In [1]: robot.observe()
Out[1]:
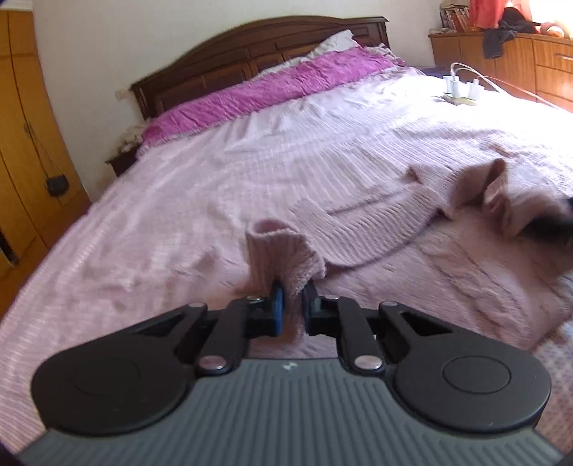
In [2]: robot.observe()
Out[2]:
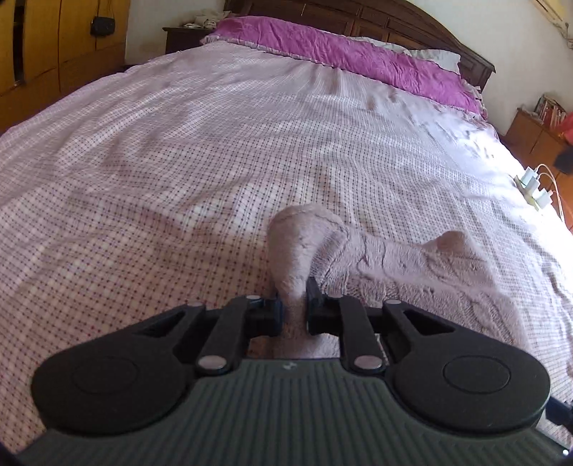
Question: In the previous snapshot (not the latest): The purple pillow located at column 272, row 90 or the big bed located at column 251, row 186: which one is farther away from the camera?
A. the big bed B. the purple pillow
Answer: B

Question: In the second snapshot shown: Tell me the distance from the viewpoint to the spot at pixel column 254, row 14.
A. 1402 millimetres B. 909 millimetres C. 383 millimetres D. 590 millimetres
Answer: A

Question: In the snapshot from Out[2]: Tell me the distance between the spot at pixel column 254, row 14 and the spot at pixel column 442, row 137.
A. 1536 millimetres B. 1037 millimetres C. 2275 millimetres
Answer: A

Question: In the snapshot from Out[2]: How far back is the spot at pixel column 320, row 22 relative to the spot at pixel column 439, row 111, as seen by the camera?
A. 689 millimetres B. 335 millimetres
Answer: B

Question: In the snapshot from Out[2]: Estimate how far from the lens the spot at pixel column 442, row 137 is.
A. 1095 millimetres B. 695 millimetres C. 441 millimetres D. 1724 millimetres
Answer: B

